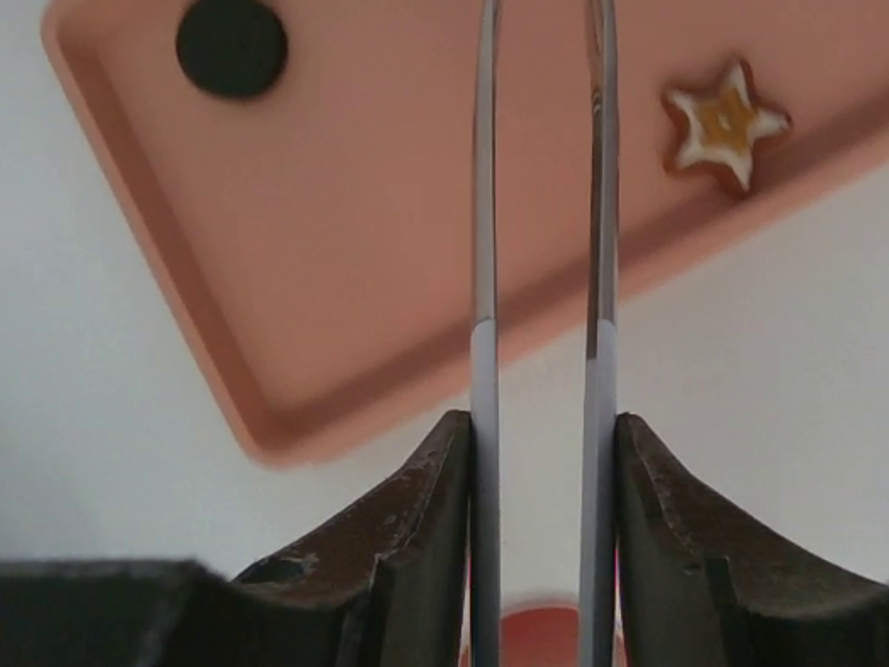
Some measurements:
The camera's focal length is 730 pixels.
Operator: Which is it in the photo: is the salmon-pink tray at column 389, row 228 to the left or to the right of the black disc?
Robot: Right
Operator: relative to the salmon-pink tray at column 389, row 228, is the black disc down or up in the photo
Robot: Up
